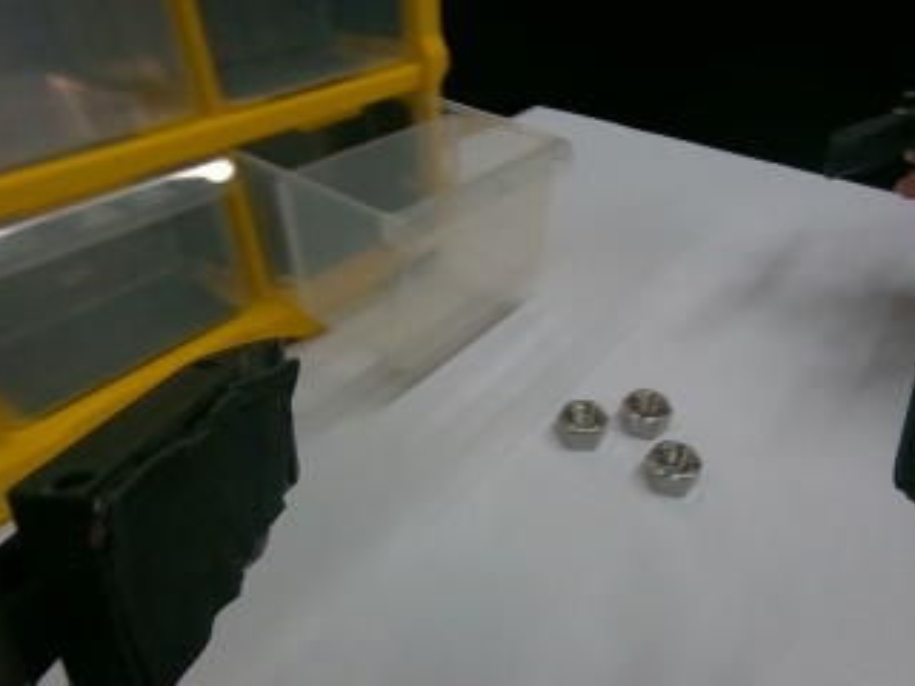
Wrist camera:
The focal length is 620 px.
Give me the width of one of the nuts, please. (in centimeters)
2.4 centimetres
